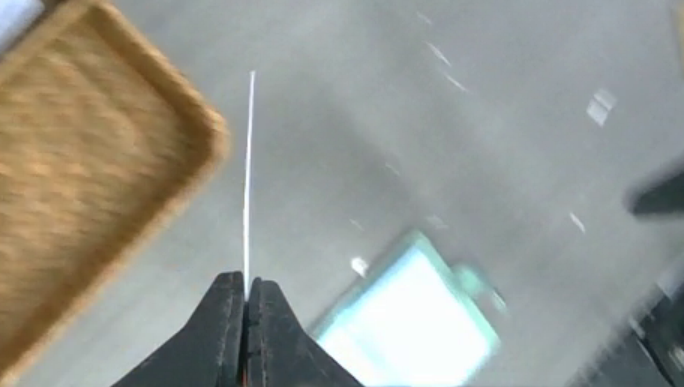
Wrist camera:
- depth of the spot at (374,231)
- Approximately 43.8 cm.
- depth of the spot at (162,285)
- Approximately 37.3 cm.
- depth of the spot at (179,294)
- Approximately 37.8 cm.
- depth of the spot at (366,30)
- Approximately 43.1 cm.
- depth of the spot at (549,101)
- Approximately 50.2 cm.
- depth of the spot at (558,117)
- Approximately 50.7 cm.
